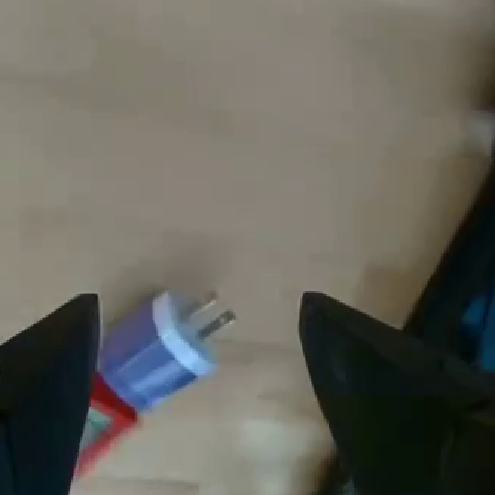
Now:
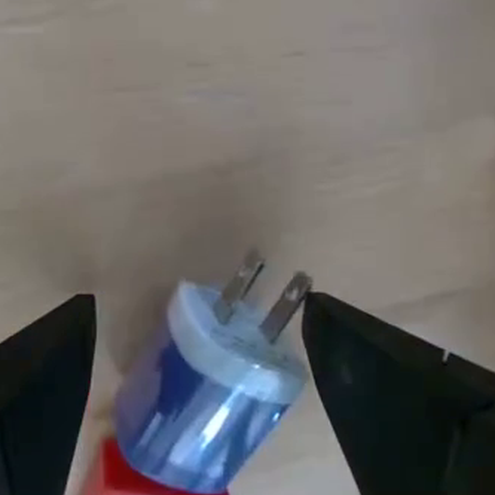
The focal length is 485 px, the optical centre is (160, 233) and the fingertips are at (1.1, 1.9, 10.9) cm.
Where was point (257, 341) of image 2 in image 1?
[194, 337]
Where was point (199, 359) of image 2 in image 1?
[163, 336]
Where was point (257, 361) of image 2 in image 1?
[191, 348]
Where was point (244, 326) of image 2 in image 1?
[191, 329]
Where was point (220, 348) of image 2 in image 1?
[176, 334]
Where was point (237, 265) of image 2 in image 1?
[199, 295]
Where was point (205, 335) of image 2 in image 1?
[172, 324]
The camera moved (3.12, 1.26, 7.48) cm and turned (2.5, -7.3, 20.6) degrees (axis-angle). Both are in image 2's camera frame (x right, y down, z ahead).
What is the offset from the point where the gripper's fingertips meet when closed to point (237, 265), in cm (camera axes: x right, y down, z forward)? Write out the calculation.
Same point in image 1: (199, 295)
Lens distortion: small
With the camera's turn undone = (199, 295) rotated by (-2.5, 7.3, -20.6) degrees = (285, 288)
Parallax in x = 285 - 237 = 48 px
Pixels from centre = 285 - 160 = 125 px
Depth = (focal length * move right - pixels from centre * move ahead) / parallax = (485 * 3.12 - 125 * 7.48) / 48 = (1513.2 - 935) / 48 = 578.2 / 48 = 12.0 cm
Right of the camera = (x - centre x) * depth / focal length = (237 - 160) * 12.0 / 485 = 1.9 cm
Down from the camera = (y - centre y) * depth / focal length = (265 - 233) * 12.0 / 485 = 0.8 cm
Offset = (right, down, depth) - fingertips = (1.9, 0.8, 12.0) - (1.1, 1.9, 10.9) = (0.8, -1.1, 1.1) cm
If I closed now, would that point be between the fingertips? maybe
